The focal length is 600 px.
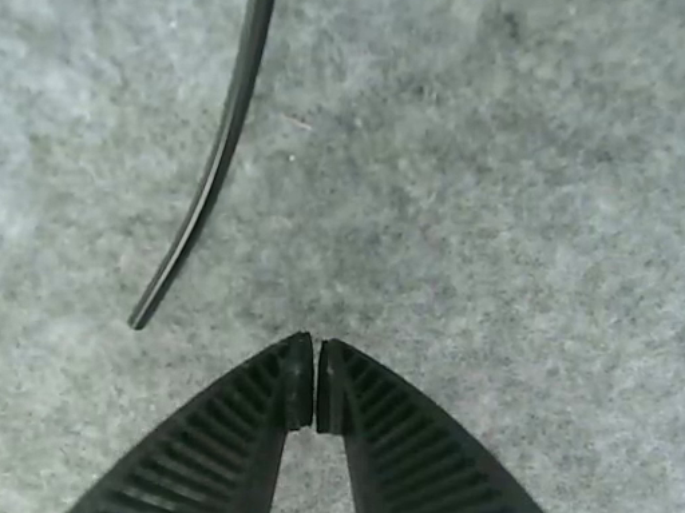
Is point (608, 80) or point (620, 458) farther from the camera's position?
point (620, 458)

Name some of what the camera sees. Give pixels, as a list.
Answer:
- black cord [212, 177]

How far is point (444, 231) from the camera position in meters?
0.12

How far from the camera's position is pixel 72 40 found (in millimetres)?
112

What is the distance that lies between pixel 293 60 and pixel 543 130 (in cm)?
5.0

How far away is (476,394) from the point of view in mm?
134

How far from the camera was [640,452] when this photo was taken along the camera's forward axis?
0.14m

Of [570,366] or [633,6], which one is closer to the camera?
[633,6]

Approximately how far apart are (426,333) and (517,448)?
3.7 cm

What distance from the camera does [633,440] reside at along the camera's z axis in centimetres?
13.8

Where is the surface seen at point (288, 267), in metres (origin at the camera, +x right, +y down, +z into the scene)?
(-0.011, 0.002, 0.125)

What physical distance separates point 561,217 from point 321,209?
1.92 inches

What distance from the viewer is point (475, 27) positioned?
111 millimetres

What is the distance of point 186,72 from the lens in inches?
4.47

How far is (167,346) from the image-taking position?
13.0 centimetres

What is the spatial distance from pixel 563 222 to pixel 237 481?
0.262ft

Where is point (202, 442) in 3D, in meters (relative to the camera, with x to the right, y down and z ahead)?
(-0.022, 0.029, 0.095)
